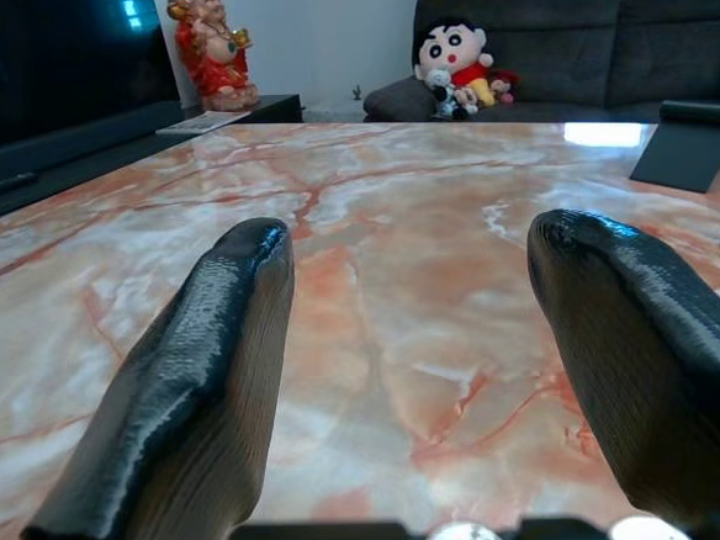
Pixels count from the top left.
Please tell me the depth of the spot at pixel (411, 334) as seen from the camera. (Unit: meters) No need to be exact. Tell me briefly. The depth of the spot at pixel (411, 334) is 0.28 m.
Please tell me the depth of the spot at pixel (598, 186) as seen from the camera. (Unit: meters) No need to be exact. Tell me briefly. The depth of the spot at pixel (598, 186) is 0.45 m.
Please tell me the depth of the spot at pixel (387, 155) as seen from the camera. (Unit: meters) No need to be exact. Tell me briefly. The depth of the spot at pixel (387, 155) is 0.59 m.
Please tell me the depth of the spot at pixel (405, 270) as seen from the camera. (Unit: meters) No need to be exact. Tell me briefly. The depth of the spot at pixel (405, 270) is 0.35 m.
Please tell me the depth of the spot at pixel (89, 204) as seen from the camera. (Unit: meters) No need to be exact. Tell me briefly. The depth of the spot at pixel (89, 204) is 0.56 m.
